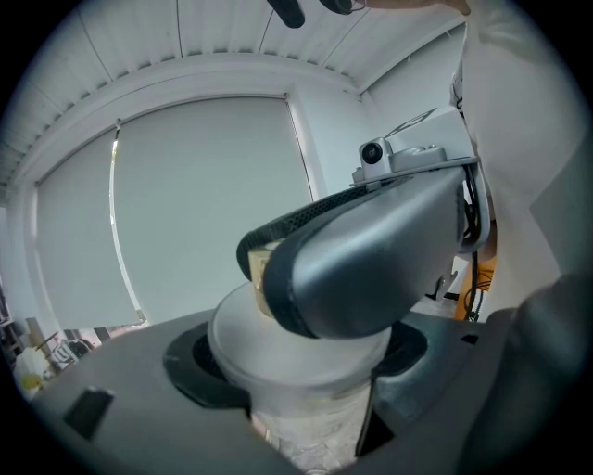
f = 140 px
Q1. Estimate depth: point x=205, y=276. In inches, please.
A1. 37 in.

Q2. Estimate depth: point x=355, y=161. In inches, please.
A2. 49 in.

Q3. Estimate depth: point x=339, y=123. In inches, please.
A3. 47 in.

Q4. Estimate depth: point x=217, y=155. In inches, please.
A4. 38 in.

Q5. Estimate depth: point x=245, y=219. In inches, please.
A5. 42 in.

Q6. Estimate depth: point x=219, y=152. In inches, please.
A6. 38 in.

